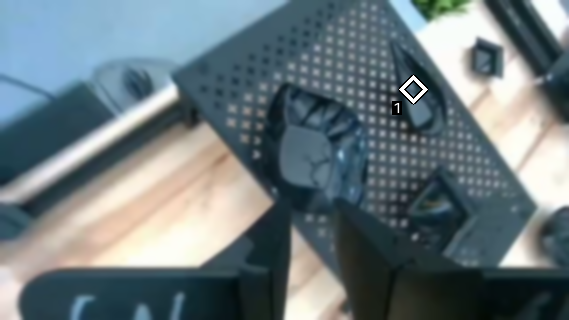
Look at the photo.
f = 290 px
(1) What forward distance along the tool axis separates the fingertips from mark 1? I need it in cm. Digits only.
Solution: 17.0
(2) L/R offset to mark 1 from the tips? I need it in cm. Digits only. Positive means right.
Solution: 10.4
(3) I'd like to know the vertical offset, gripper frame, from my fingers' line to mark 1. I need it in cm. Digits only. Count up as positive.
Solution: 2.9
